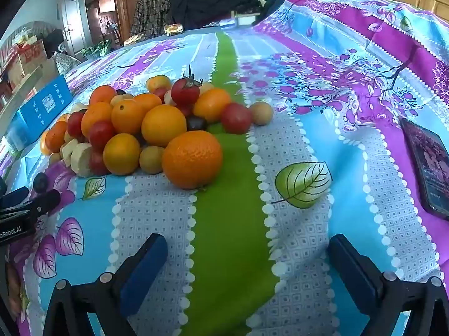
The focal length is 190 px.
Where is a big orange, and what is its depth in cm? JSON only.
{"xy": [192, 159], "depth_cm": 11.3}
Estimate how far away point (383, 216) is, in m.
0.110
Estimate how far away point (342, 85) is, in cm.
23.2
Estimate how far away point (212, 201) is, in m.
0.120
